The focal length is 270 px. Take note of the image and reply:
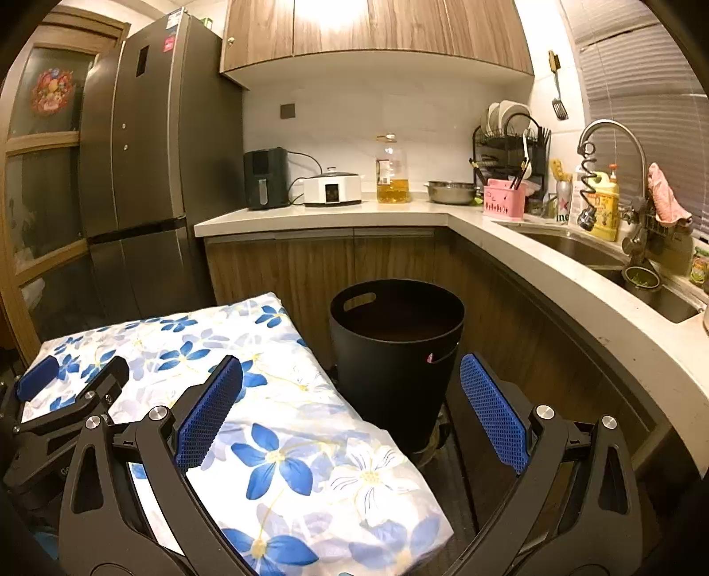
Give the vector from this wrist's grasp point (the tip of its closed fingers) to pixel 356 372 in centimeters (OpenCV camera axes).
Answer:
(0.7, 9.8, 25.6)

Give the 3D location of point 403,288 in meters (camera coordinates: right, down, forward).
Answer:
(0.104, 0.013, 0.534)

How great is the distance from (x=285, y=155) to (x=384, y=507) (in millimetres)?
1384

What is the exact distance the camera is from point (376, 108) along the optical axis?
4.069 ft

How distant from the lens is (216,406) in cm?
8.9

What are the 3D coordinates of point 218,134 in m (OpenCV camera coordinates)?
(-0.634, -0.704, 1.036)

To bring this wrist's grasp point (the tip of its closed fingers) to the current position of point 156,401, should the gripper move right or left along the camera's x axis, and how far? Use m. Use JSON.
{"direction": "left", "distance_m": 0.287}

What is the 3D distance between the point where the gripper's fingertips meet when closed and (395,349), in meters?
0.218

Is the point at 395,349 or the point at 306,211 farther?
the point at 306,211

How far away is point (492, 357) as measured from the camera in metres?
0.589

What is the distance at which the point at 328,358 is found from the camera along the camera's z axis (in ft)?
3.804

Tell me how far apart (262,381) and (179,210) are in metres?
0.813

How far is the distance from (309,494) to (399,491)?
0.090 metres

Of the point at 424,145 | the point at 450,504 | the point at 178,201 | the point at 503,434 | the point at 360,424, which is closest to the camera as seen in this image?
the point at 503,434

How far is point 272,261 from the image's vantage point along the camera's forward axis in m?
0.999

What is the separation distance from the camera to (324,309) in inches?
41.73

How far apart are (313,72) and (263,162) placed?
0.569 metres

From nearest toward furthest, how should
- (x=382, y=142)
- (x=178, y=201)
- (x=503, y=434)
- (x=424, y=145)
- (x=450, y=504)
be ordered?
(x=503, y=434)
(x=450, y=504)
(x=178, y=201)
(x=382, y=142)
(x=424, y=145)

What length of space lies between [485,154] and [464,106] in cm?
30.6

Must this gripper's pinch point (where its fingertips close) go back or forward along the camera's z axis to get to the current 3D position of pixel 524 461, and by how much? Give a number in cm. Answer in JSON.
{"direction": "back", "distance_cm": 7.2}

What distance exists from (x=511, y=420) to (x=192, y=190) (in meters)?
1.160

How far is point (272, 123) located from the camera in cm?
128.3

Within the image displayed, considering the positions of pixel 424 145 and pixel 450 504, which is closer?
pixel 450 504

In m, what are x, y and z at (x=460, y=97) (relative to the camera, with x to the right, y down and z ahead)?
(0.619, -1.041, 1.172)

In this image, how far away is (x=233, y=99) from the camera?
1.100 m

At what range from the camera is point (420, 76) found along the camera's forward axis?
3.716 ft

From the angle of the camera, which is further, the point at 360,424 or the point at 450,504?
the point at 450,504
